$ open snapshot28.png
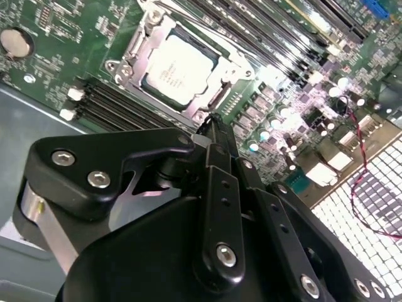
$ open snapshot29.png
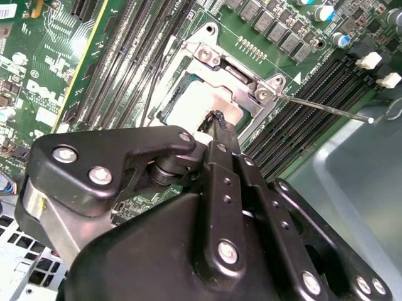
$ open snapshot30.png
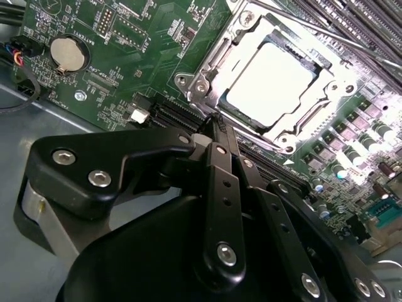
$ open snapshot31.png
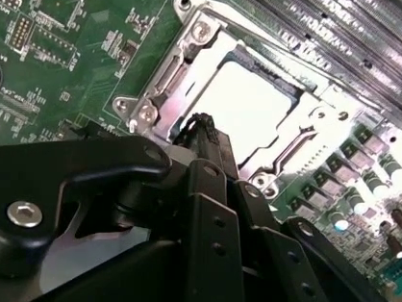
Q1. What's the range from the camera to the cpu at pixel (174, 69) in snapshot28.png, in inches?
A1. I'd estimate 7.6 inches.

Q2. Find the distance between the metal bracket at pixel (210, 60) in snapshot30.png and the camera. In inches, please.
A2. It's 5.9 inches away.

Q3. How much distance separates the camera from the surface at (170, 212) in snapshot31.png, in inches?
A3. Depth: 4.5 inches.

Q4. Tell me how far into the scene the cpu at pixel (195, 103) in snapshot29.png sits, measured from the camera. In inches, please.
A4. About 6.7 inches from the camera.

